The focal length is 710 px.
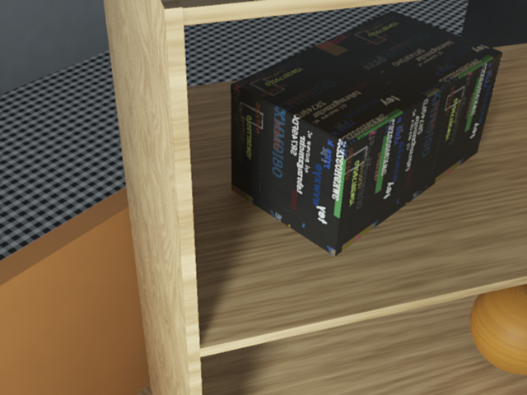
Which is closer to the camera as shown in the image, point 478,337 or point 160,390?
point 478,337

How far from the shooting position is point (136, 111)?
1.103ft

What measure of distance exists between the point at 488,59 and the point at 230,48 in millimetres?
2431

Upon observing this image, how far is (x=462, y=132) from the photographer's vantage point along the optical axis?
0.385 meters

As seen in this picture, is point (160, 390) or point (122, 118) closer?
point (122, 118)

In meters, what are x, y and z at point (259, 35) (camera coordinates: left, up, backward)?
(0.015, 0.649, -2.831)

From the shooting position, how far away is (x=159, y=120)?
256 millimetres

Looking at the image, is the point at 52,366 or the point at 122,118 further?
the point at 52,366

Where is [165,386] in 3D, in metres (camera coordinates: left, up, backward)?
(0.064, -0.123, -0.460)

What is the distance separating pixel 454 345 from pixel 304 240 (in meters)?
0.200

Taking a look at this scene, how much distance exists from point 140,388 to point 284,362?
0.706ft

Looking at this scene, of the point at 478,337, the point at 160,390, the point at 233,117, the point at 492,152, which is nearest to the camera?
the point at 233,117

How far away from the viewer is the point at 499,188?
390mm

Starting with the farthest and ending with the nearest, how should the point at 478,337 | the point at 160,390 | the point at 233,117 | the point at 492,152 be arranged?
the point at 160,390, the point at 478,337, the point at 492,152, the point at 233,117

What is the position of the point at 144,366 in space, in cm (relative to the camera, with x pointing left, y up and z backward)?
(10.6, -15.1, -63.1)

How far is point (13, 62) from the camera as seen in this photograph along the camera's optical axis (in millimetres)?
2405

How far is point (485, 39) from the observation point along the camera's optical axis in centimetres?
92.0

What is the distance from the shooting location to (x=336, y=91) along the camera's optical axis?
0.337 metres

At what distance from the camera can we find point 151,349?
1.780 ft

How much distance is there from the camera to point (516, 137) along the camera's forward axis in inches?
16.96

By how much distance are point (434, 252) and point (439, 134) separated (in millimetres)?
62

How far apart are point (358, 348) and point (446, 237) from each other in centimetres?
16.1

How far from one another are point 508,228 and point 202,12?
0.224 meters
